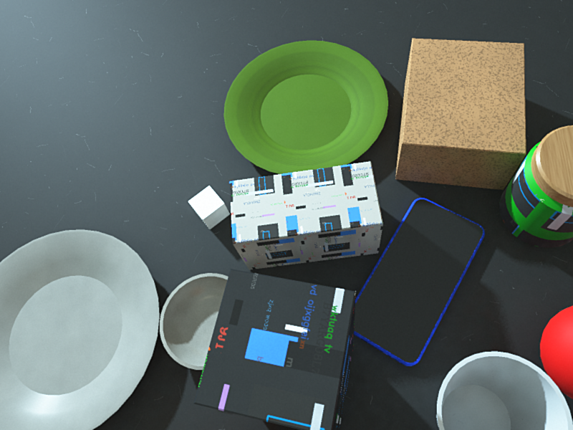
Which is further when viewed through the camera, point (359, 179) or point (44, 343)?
point (44, 343)

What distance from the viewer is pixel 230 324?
9.92 inches

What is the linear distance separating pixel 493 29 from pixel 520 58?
122 millimetres

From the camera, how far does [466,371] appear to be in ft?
1.152

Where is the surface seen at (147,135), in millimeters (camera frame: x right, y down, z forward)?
(-157, -90, 537)

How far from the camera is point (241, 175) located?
0.502 meters

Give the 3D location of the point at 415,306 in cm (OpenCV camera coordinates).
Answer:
(11.3, 8.0, 41.7)

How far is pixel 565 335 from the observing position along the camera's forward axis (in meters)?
0.347

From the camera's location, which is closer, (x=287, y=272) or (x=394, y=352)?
(x=394, y=352)

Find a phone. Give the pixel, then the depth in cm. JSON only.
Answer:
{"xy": [415, 280], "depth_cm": 42.6}

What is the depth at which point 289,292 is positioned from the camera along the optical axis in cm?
25.5

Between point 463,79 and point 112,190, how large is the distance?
36.9 cm

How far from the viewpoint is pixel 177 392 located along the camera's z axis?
0.420 metres

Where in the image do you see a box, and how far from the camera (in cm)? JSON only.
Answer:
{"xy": [463, 113], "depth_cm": 42.2}

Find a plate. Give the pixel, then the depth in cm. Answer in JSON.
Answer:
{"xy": [306, 107], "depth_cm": 52.2}

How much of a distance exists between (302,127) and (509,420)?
1.081 ft

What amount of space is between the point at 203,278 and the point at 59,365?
0.506ft

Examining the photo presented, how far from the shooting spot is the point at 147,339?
42.4 centimetres

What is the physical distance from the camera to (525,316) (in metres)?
0.411
